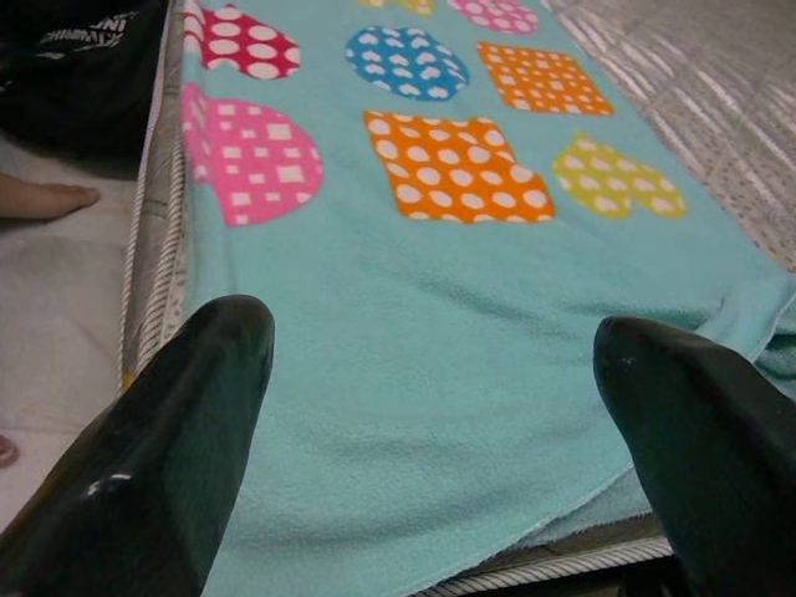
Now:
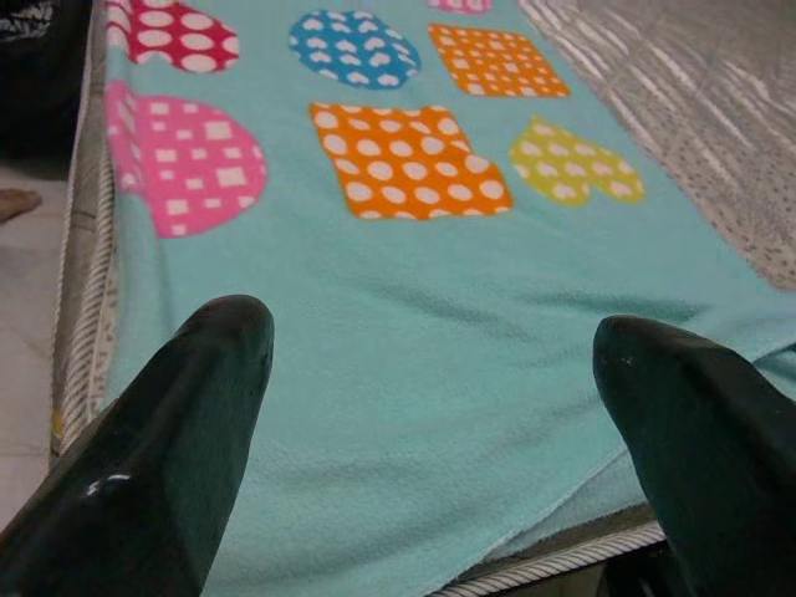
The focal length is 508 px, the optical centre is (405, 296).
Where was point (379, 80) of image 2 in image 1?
[430, 92]
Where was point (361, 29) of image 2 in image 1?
[413, 44]
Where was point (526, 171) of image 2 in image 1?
[569, 183]
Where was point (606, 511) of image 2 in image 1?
[639, 510]
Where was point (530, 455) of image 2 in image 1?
[567, 448]
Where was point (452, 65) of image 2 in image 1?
[499, 81]
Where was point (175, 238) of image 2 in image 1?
[239, 226]
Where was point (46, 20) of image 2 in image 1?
[119, 31]
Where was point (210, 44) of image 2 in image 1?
[274, 53]
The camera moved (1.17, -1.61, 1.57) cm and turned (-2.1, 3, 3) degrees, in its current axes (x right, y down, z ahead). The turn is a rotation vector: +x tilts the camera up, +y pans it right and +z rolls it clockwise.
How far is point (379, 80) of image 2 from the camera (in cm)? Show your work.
Same point in image 1: (430, 92)
Lens distortion: small
With the camera's turn undone = (430, 92) rotated by (2.1, -3, -3) degrees = (392, 70)
Disparity in x = 392 - 379 = 13 px
Pixels from centre = 392 - 405 = -13 px
Depth = (focal length * move right - pixels from centre * move ahead) / disparity = (508 * 1.17 - (-13) * 1.57) / 13 = (594.36 - (-20.41)) / 13 = 614.77 / 13 = 47.3 cm
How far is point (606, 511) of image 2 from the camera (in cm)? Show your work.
Same point in image 1: (639, 510)
Lens distortion: small
With the camera's turn undone = (639, 510) rotated by (2.1, -3, -3) degrees = (614, 473)
Disparity in y = 473 - 511 = -38 px
Pixels from centre = 473 - 296 = 177 px
Depth = (focal length * move down - pixels from centre * move ahead) / disparity = (508 * (-1.61) - 177 * 1.57) / (-38) = (-817.88 - 277.89) / (-38) = -1095.77 / (-38) = 28.8 cm
